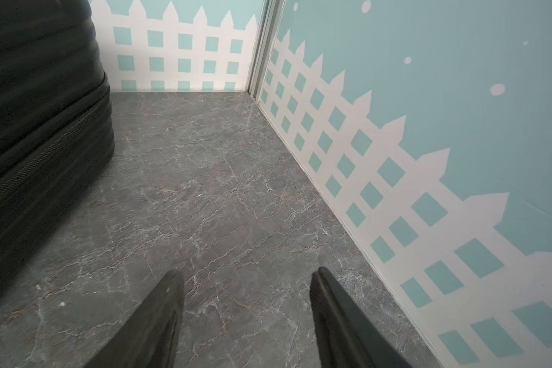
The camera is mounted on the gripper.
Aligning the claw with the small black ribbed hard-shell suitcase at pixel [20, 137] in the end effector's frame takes 19 cm to the left and 2 cm up.
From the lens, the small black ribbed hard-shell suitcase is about 19 cm away.
